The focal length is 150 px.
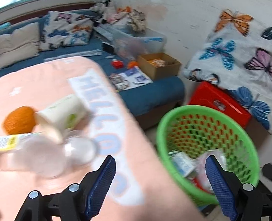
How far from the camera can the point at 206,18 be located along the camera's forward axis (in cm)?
78.0

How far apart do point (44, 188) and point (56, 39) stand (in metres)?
1.648

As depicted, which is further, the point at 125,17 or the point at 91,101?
the point at 125,17

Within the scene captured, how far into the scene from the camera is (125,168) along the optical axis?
9.45 inches

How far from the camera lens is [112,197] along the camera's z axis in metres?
0.200

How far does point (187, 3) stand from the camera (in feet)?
2.757

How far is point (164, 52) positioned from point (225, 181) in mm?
1252

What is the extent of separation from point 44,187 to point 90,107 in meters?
0.200

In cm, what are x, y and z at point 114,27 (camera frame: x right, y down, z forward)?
(-23.4, -78.7, 127.5)

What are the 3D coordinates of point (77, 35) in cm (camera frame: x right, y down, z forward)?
(-67.5, -83.2, 145.4)

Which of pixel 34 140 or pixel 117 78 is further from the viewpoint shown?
pixel 117 78

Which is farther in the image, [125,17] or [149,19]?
[125,17]

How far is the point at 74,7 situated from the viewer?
1672 mm

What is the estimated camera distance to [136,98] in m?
0.881

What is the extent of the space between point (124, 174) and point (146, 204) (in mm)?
62

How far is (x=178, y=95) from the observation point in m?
1.059

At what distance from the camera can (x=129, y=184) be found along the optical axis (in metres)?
0.219
